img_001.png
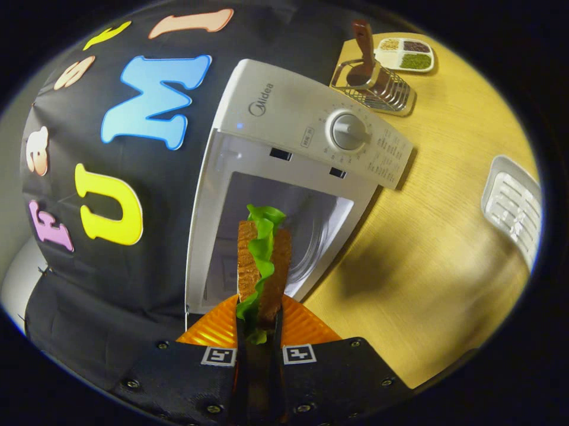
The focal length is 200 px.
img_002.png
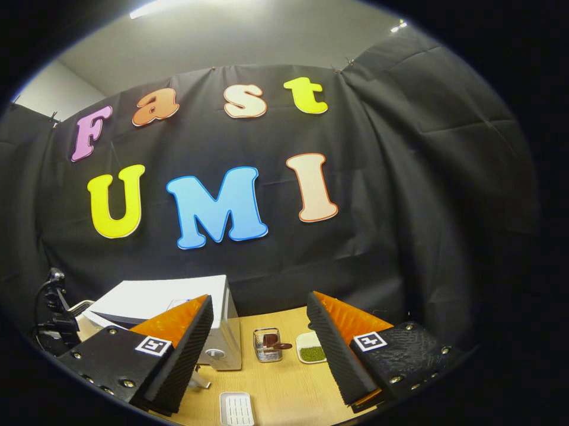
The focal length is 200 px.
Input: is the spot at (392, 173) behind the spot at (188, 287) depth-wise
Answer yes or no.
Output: yes
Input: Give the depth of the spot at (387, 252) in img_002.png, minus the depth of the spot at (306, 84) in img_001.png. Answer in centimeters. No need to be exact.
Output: 58 centimetres
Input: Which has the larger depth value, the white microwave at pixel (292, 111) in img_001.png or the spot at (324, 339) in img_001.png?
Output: the white microwave at pixel (292, 111) in img_001.png
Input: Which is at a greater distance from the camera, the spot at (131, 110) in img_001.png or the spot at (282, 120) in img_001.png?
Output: the spot at (131, 110) in img_001.png
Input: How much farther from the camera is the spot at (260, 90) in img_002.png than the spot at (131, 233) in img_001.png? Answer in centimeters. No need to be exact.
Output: 21 centimetres
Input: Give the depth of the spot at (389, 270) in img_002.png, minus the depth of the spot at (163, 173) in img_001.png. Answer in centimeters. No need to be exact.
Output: 24 centimetres
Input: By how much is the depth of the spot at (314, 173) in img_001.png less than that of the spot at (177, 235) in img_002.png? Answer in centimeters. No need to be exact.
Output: 42 centimetres
